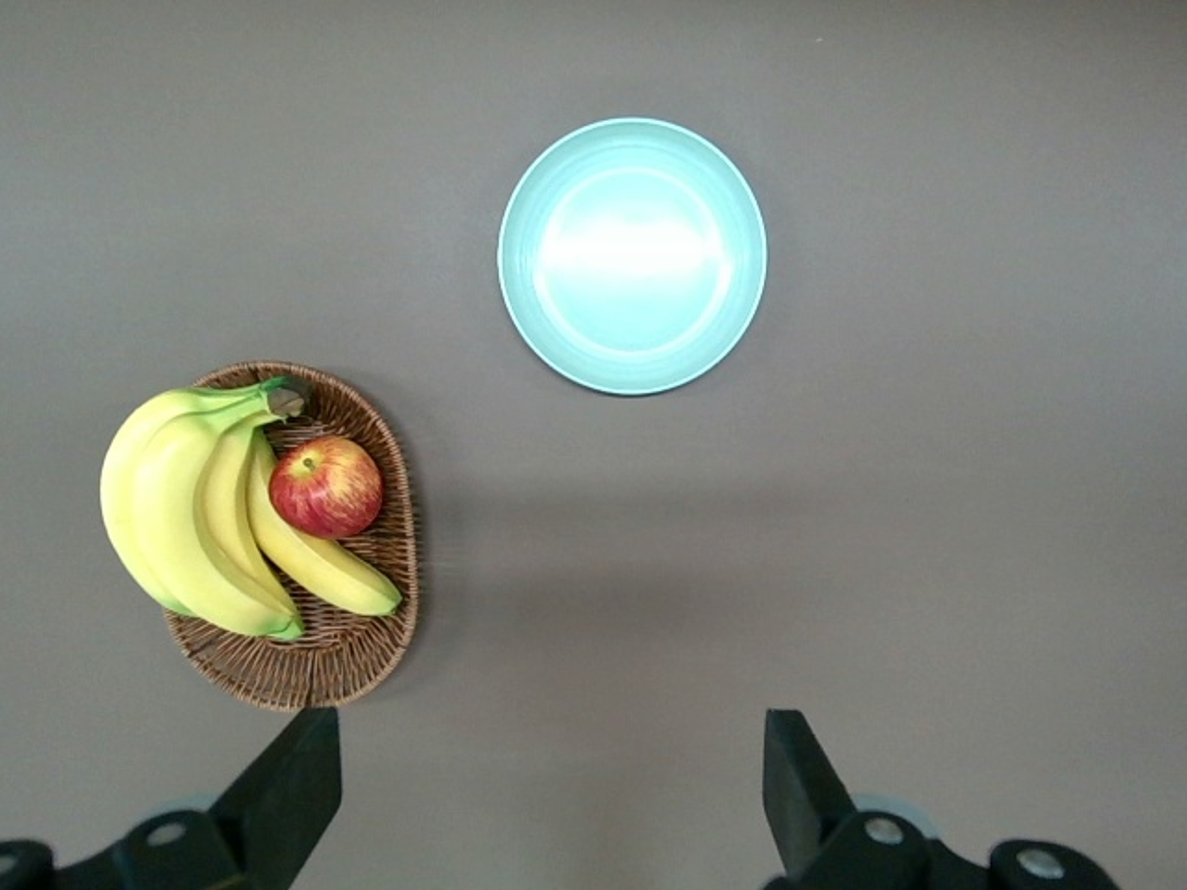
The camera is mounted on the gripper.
**Which would take less wrapping paper to cover completely, the red-yellow apple or the pale mint-green plate located at (633, 240)?**
the red-yellow apple

**From one position equally far from both, which of the red-yellow apple or the pale mint-green plate located at (633, 240) would still fit entirely in the frame at a tighter zoom?**
the red-yellow apple

**If you cut the picture in two and binned the half without the part of the brown wicker basket located at (344, 653), which half, left or right, did you bin?**
right

